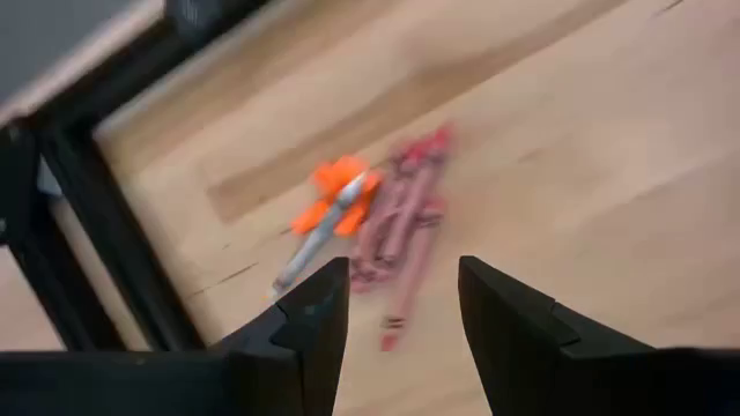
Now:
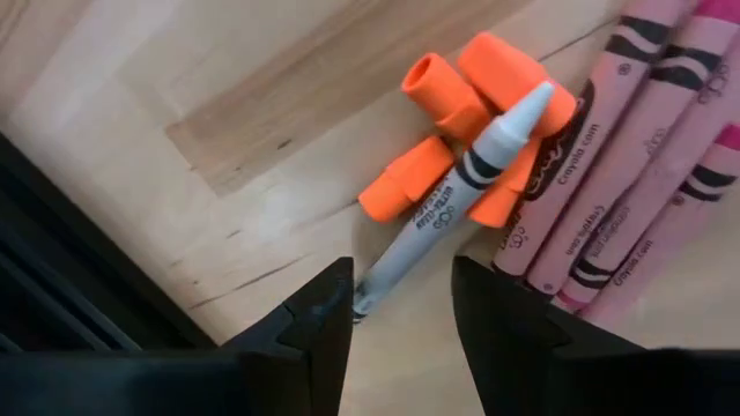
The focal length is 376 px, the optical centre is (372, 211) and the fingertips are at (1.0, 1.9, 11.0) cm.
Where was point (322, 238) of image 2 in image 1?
[271, 250]
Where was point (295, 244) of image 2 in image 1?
[257, 253]
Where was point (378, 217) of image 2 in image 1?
[299, 235]
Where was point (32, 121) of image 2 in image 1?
[141, 182]
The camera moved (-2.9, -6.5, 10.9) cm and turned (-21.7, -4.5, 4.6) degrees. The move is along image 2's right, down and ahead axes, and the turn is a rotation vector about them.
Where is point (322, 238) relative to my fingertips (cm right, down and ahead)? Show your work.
Match in image 1: (271, 250)
Lens distortion: small
Without the rotation = (271, 250) rotated by (21.7, 4.5, -4.6) degrees = (298, 113)
Disparity in y = 113 - 238 = -125 px
Pixels from centre = 113 - 211 = -98 px
Depth = (focal length * move down - pixels from centre * move ahead) / disparity = (376 * (-6.5) - (-98) * 10.9) / (-125) = (-2444 - (-1068.2)) / (-125) = -1375.8 / (-125) = 11.0 cm
Right of the camera = (x - centre x) * depth / focal length = (322 - 372) * 11.0 / 376 = -1.5 cm
Down from the camera = (y - centre y) * depth / focal length = (238 - 211) * 11.0 / 376 = 0.8 cm
From the fingertips = (right, down, depth) - fingertips = (-1.5, 0.8, 11.0) - (1.0, 1.9, 11.0) = (-2.5, -1.1, 0.0) cm
Is that point where the fingertips would close? maybe
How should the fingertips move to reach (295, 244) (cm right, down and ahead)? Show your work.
Match in image 1: (257, 253)
Lens distortion: small
Without the rotation = (257, 253) rotated by (21.7, 4.5, -4.6) degrees = (284, 117)
Disparity in y = 117 - 244 = -127 px
Pixels from centre = 117 - 211 = -94 px
Depth = (focal length * move down - pixels from centre * move ahead) / disparity = (376 * (-6.5) - (-94) * 10.9) / (-127) = (-2444 - (-1024.6)) / (-127) = -1419.4 / (-127) = 11.2 cm
Right of the camera = (x - centre x) * depth / focal length = (295 - 372) * 11.2 / 376 = -2.3 cm
Down from the camera = (y - centre y) * depth / focal length = (244 - 211) * 11.2 / 376 = 1.0 cm
From the fingertips = (right, down, depth) - fingertips = (-2.3, 1.0, 11.2) - (1.0, 1.9, 11.0) = (-3.3, -0.9, 0.2) cm
Is that point where the fingertips would close? maybe
